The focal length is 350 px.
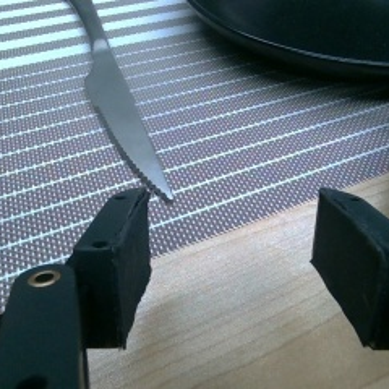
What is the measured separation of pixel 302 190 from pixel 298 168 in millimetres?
13

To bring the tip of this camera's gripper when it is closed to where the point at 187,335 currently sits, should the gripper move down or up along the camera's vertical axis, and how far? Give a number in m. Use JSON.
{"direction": "down", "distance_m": 0.037}

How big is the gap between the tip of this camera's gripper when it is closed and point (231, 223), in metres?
0.026

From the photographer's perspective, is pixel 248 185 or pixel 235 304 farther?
pixel 248 185

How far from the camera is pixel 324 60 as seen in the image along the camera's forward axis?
6.51 inches

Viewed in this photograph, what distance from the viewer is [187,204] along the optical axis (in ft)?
0.471

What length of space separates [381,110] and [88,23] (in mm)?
191

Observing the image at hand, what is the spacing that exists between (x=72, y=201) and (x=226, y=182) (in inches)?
2.54

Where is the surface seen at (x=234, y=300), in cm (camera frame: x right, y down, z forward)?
(1.4, 3.6, 11.9)

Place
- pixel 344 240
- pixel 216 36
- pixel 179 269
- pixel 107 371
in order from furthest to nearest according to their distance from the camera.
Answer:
pixel 216 36 > pixel 179 269 > pixel 107 371 > pixel 344 240

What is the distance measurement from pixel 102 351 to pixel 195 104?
12.6 centimetres

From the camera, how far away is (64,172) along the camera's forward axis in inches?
6.07

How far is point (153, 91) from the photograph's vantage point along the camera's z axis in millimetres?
192

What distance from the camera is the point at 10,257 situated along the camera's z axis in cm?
12.8

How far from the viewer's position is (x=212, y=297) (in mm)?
119

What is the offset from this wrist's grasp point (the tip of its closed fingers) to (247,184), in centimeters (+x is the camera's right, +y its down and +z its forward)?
(1.2, -1.2, 3.8)

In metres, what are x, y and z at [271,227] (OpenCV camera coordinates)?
(0.030, 0.013, 0.138)

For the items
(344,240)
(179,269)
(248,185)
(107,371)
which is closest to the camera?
(344,240)

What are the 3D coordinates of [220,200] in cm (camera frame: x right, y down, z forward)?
(1.1, 0.2, 14.5)

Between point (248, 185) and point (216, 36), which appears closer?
point (248, 185)

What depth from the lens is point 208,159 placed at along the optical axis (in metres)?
0.160

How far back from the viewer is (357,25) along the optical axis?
0.230m

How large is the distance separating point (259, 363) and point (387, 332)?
1.84 inches

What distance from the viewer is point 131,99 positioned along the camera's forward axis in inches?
7.33

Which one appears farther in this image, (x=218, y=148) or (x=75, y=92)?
(x=75, y=92)

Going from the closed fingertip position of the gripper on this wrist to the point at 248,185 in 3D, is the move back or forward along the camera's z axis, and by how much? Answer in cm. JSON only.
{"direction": "forward", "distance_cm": 3.7}

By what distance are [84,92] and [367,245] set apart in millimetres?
165
